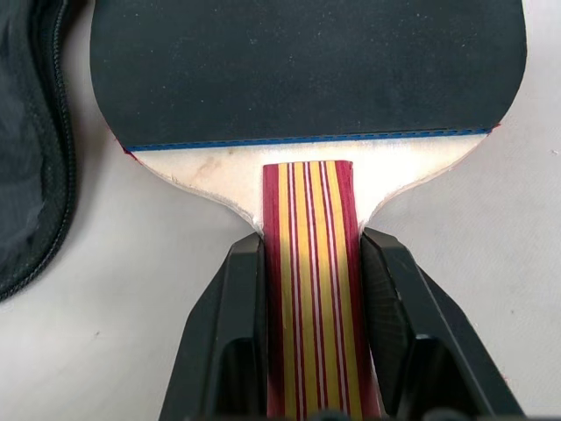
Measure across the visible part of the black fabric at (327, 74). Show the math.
Real size ≈ 13.1 cm
Opposite edges: (92, 74), (521, 74)
Apparent size = 521 - 92 = 429 px
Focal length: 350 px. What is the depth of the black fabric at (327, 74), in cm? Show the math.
Depth = focal length × real size / apparent size = 350 × 13.1 / 429 = 10.7 cm
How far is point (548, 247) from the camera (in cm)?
11.6
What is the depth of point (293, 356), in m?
0.077
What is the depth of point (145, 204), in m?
0.120
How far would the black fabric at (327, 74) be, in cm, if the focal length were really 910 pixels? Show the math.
Depth = focal length × real size / apparent size = 910 × 13.1 / 429 = 27.8 cm
